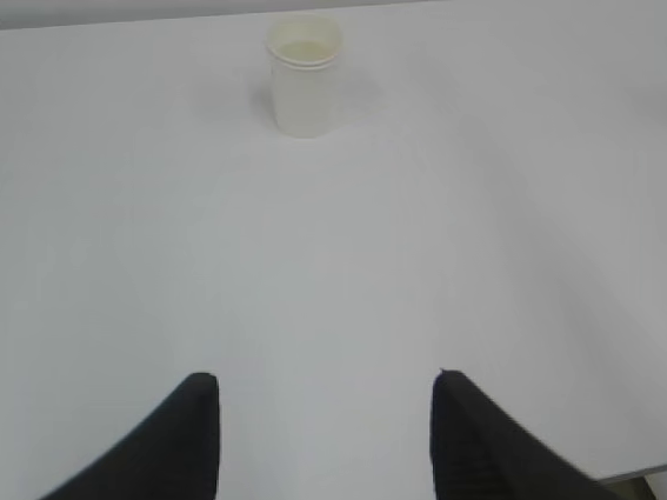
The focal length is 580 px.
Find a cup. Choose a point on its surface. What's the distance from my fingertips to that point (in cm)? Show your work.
Where the fingertips would meet: at (326, 415), depth ≈ 12.0 cm
Cup: at (304, 44), depth ≈ 50.8 cm
Forward = object depth − fingertip depth = 50.8 − 12.0 = 38.8 cm
Right of the fingertips ≈ -1.2 cm
Down from the fingertips ≈ -22.3 cm
Total distance = √(forward² + right² + down²) = √(38.8² + (-1.2)² + (-22.3)²) = 44.8 cm
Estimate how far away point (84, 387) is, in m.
0.378
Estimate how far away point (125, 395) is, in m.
0.375
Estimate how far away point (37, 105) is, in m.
0.546
